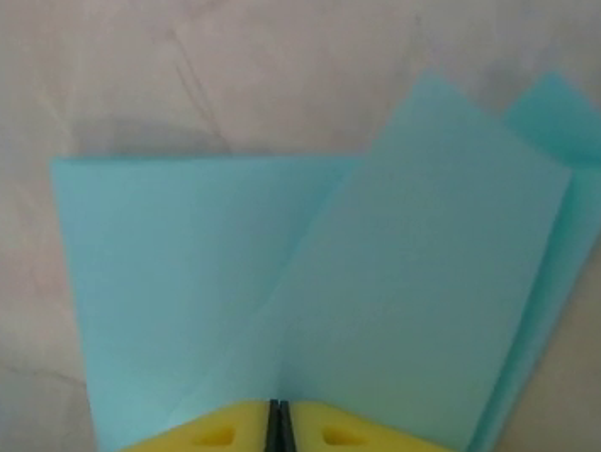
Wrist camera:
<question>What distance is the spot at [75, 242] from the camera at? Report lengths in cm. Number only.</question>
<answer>11.1</answer>
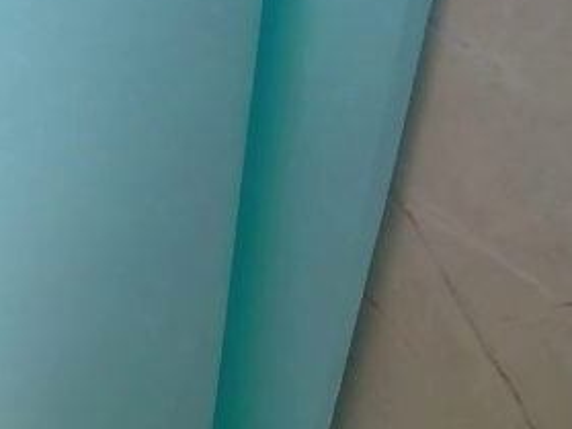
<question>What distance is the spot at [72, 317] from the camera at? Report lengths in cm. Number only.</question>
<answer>7.9</answer>
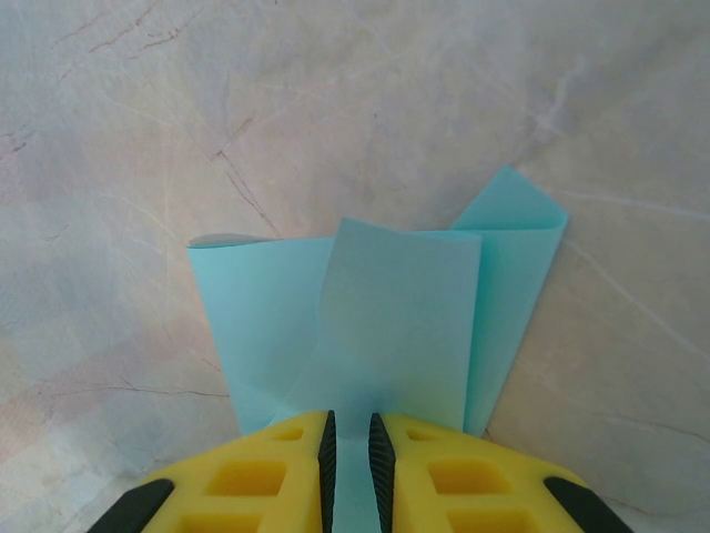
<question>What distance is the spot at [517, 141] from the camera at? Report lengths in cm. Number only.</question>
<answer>6.0</answer>
